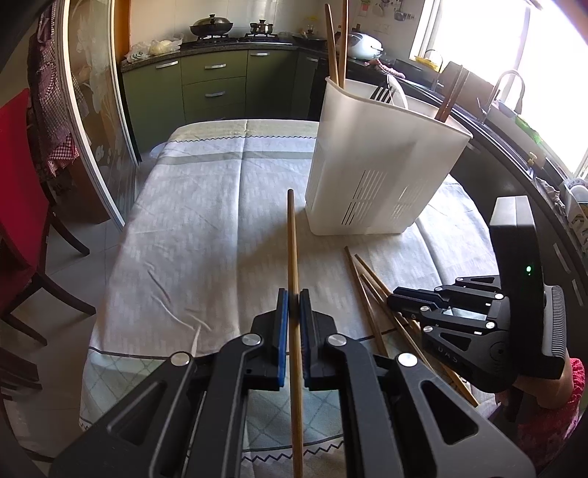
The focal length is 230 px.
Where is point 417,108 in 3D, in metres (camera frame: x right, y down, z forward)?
(0.131, -0.138, 0.180)

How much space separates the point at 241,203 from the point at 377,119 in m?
0.183

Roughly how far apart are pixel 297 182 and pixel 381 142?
6.43 inches

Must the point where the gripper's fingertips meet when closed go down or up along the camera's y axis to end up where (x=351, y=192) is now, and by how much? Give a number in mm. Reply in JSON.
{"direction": "up", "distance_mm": 79}

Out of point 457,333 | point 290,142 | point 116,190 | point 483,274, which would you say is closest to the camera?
point 457,333

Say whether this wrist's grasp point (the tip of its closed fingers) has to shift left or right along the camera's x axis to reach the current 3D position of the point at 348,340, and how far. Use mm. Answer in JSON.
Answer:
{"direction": "right", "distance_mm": 22}

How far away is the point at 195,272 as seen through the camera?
0.206m

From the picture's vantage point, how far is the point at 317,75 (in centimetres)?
123.2

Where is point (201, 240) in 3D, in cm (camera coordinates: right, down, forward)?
(-9.6, -0.1, 22.9)

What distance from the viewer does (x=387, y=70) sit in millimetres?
854

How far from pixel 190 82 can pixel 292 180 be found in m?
1.459

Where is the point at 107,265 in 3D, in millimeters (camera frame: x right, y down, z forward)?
(-965, 129, 886)

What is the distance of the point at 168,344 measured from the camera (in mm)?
159

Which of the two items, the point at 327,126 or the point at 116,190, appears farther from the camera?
the point at 116,190

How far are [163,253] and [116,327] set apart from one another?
95 mm

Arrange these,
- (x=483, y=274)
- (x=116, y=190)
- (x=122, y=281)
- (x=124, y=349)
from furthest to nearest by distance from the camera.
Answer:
(x=116, y=190) > (x=483, y=274) > (x=122, y=281) > (x=124, y=349)

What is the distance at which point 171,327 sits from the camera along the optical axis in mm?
169

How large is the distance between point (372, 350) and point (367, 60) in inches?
65.95

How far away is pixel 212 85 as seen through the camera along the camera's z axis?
1236 millimetres

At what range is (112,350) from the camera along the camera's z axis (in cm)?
14.0

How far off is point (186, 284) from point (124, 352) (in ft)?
0.310

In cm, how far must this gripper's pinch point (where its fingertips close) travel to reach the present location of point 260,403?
9.7

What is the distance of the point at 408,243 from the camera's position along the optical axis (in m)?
0.264

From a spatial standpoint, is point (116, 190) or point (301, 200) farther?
point (116, 190)

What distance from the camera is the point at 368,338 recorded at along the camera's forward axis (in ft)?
0.614

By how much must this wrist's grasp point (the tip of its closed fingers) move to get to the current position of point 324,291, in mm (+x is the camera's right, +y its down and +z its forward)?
(31, 13, 82)

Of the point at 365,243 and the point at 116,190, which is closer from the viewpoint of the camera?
the point at 365,243
